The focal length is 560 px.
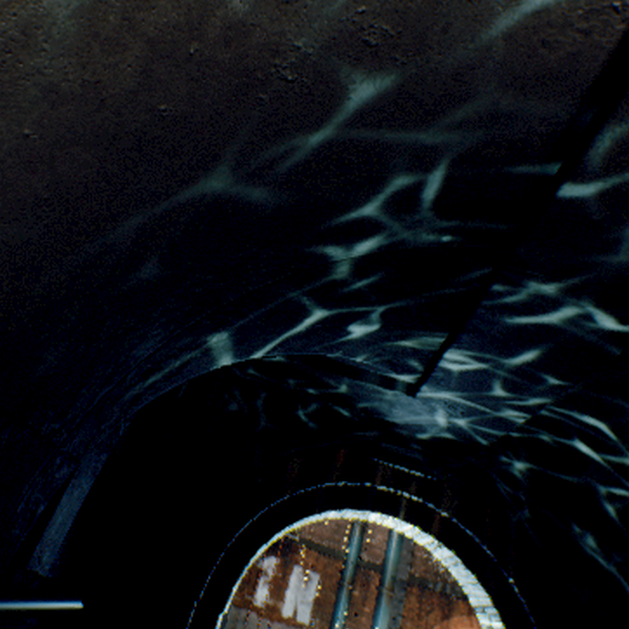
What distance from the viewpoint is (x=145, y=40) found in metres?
1.31

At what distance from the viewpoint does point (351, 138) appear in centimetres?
210

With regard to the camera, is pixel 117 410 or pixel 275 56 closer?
pixel 275 56

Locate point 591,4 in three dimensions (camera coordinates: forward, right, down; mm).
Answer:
(1777, 834, -962)

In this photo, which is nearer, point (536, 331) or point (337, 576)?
point (536, 331)

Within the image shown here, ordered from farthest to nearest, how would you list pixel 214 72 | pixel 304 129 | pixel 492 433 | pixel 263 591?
pixel 263 591
pixel 492 433
pixel 304 129
pixel 214 72

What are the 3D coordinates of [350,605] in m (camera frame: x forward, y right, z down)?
(19.85, 0.99, 9.67)

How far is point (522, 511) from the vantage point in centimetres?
638

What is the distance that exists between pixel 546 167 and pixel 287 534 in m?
19.0

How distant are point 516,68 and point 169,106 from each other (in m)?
1.22

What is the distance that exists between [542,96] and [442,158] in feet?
1.38

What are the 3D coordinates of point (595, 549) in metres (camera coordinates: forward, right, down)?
(5.60, 2.46, 2.08)

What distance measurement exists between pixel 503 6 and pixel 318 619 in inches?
830

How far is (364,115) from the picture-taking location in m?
2.01

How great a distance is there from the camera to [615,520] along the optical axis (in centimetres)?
507

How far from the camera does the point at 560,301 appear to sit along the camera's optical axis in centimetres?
310

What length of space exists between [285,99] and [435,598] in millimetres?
20373

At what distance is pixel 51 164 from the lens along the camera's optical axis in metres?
1.38

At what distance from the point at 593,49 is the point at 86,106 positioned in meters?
1.65

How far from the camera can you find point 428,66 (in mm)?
1892

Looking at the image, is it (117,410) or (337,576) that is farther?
(337,576)

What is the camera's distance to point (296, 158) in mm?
2072

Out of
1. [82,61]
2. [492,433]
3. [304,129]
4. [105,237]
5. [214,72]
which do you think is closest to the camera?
[82,61]
